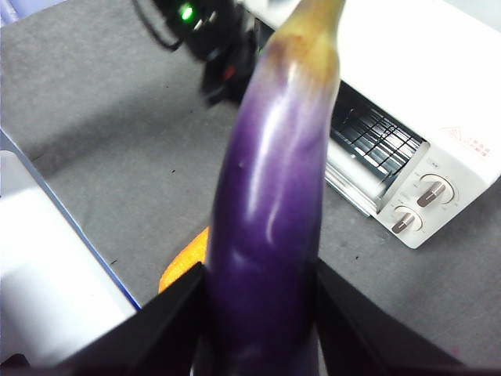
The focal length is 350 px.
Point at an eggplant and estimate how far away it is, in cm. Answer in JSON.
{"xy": [267, 209], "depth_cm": 9.3}
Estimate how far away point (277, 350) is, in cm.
9.4
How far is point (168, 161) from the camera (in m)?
0.559
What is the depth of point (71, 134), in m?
0.579
